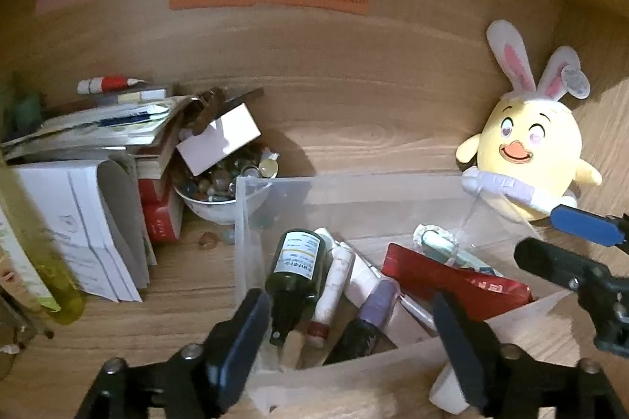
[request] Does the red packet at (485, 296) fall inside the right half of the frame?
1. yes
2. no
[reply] 1
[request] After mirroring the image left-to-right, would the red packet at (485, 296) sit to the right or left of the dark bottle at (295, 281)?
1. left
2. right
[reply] 1
